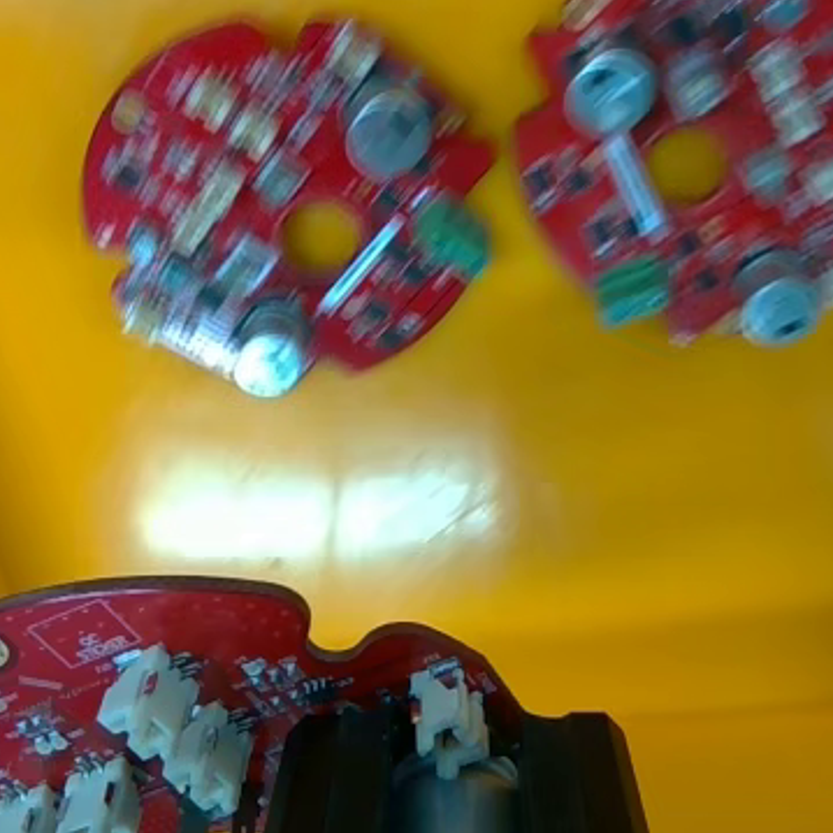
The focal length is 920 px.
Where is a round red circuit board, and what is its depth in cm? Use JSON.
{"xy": [203, 165], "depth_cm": 20.1}
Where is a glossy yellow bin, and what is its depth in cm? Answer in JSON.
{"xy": [817, 629], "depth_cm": 28.0}
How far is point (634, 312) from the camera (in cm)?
21.3
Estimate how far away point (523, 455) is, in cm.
25.1
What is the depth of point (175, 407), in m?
0.245
